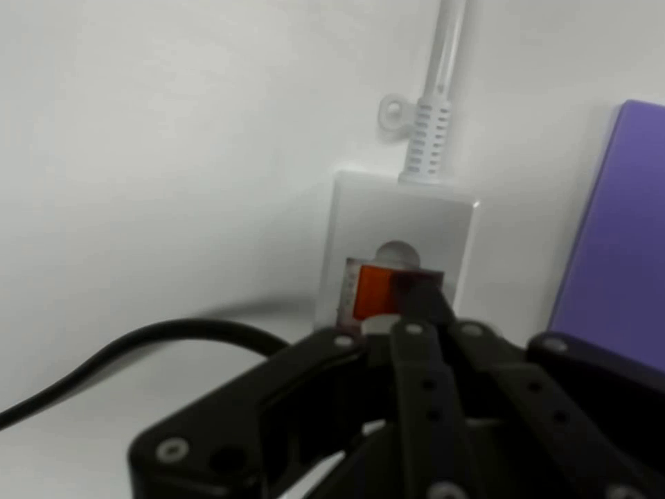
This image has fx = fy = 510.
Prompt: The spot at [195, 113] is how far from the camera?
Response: The spot at [195, 113] sits about 201mm away.

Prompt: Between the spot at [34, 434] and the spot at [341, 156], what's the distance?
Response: About 193mm.

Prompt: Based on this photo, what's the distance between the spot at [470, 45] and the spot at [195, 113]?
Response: My estimate is 109mm.

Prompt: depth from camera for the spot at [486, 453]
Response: I'd estimate 89mm.

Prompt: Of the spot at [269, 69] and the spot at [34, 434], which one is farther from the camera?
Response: the spot at [34, 434]

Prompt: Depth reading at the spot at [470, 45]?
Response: It's 193mm away.

